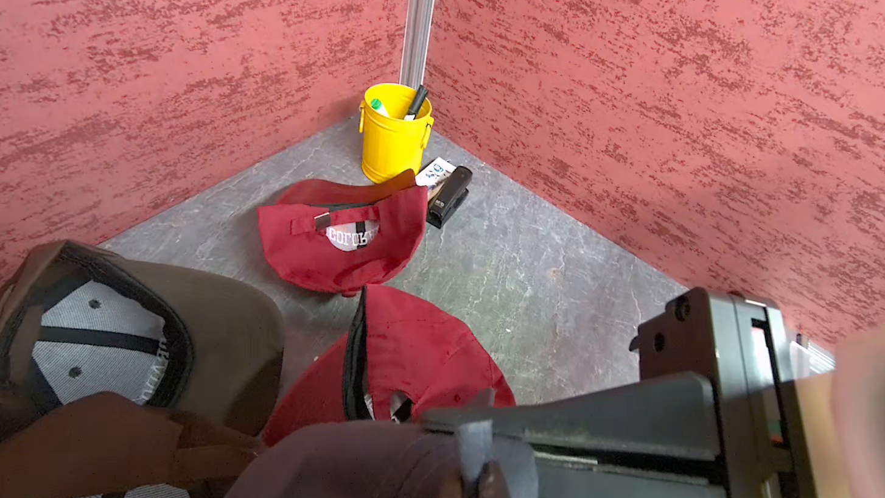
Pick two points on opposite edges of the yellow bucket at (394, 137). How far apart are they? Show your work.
Physical size ≈ 9.9 cm
Edge pixels: (361, 133), (430, 133)
Size in the image = 430 - 361 = 69 px
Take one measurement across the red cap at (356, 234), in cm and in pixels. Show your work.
Physical size ≈ 18.0 cm
Edge pixels: (262, 244), (425, 228)
Size in the image = sqrt((425 - 262)^2 + (244 - 228)^2) = 164 px
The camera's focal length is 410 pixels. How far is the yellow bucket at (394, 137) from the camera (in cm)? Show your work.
Depth = focal length * physical size / size in the image = 410 * 9.9 / 69 = 58.8 cm
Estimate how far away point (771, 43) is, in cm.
50.7
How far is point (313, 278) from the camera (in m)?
0.475
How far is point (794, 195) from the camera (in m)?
0.574
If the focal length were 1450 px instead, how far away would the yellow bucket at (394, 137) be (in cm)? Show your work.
Depth = focal length * physical size / size in the image = 1450 * 9.9 / 69 = 208.0 cm
